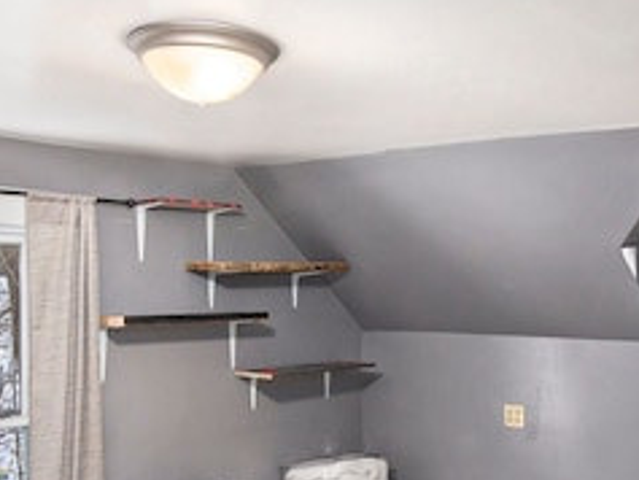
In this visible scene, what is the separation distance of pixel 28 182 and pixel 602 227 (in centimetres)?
232

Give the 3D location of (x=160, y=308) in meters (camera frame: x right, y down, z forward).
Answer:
(-0.71, 0.32, 4.00)

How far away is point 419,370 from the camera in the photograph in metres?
4.65

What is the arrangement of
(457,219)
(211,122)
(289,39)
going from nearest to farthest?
1. (289,39)
2. (211,122)
3. (457,219)

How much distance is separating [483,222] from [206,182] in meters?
1.37

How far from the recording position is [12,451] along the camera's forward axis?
362 cm

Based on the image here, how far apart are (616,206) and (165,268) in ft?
6.60

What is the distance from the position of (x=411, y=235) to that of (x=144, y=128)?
4.42ft

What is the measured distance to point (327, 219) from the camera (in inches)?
168

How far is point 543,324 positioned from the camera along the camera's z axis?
13.4ft

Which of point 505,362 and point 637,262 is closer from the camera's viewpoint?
point 637,262

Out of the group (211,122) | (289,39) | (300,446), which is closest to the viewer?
(289,39)

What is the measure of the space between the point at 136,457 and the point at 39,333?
2.43 ft

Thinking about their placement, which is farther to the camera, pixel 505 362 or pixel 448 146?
pixel 505 362

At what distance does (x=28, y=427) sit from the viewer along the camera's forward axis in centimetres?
354

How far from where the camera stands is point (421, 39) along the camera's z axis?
6.75 ft

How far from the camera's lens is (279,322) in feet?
14.8

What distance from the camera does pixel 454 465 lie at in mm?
4462

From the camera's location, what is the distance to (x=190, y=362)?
4105mm

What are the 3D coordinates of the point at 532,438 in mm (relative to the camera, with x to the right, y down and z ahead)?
(1064, 987, 4166)

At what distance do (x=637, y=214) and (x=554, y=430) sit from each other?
1.33 meters

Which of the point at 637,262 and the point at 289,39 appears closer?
the point at 289,39

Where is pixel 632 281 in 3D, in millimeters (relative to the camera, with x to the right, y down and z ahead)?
(1325, 177, 3530)
